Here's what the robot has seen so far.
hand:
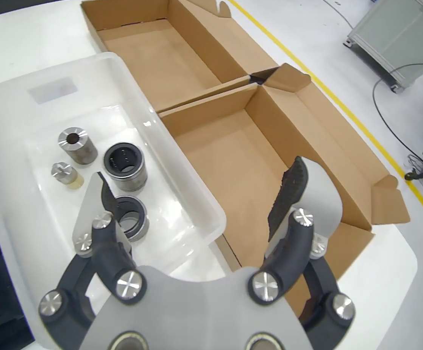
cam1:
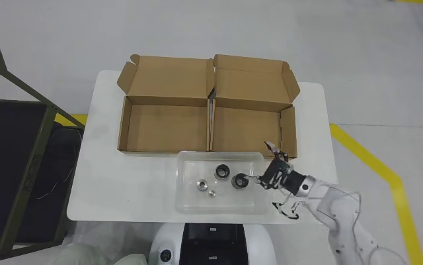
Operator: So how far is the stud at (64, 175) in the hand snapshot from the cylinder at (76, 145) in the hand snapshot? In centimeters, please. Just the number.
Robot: 4.3
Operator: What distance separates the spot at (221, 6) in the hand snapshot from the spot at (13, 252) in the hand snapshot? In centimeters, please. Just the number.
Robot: 74.5
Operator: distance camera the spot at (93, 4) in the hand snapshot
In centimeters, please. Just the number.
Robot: 32.9
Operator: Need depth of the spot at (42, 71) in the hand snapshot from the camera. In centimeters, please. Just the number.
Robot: 21.5
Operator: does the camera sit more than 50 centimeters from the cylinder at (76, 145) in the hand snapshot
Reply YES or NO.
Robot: NO.
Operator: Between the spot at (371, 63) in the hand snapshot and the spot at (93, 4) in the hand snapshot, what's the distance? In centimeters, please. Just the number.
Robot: 316.7
